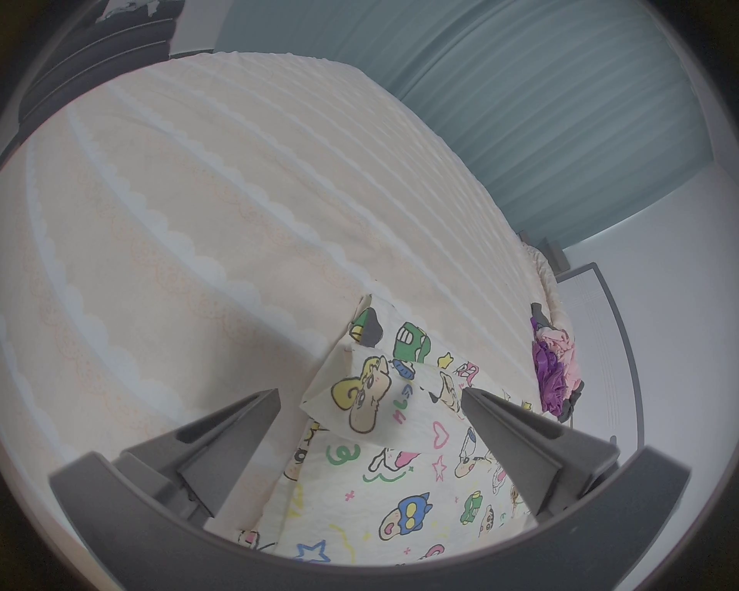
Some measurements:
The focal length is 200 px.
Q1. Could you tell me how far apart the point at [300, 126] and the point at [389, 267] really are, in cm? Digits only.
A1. 23.7

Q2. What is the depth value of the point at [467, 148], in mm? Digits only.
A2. 1026

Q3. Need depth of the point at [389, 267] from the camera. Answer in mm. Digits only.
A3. 210

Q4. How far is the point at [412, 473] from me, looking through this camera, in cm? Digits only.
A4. 12.2

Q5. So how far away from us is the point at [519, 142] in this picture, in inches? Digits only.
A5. 34.0

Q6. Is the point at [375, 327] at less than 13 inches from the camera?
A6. Yes.

